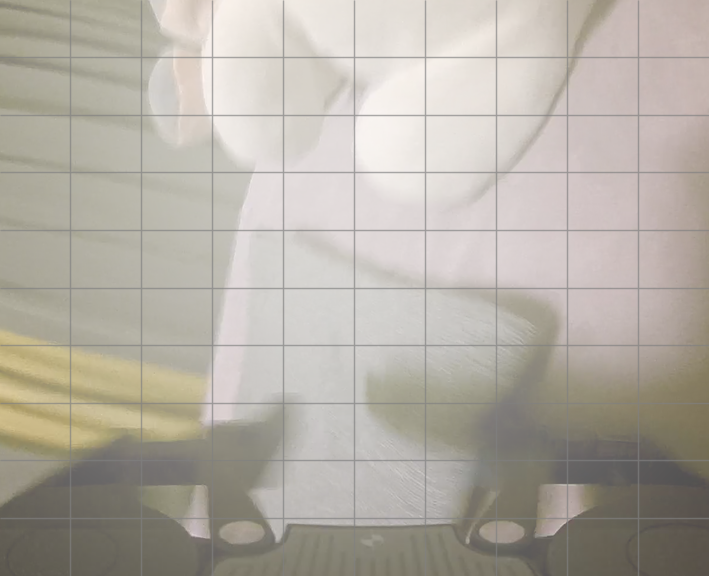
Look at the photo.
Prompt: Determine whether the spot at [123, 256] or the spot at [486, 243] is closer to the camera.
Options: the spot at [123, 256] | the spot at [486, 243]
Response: the spot at [486, 243]

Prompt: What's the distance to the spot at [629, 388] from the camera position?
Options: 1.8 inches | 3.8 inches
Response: 3.8 inches

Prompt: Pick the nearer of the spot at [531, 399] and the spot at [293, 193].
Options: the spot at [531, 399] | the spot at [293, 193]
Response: the spot at [531, 399]

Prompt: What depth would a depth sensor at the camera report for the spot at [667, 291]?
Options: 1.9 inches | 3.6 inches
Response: 3.6 inches

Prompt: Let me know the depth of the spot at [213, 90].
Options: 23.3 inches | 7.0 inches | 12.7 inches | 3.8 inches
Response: 7.0 inches

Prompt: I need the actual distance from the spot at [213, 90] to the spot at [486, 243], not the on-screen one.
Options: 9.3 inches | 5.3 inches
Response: 5.3 inches

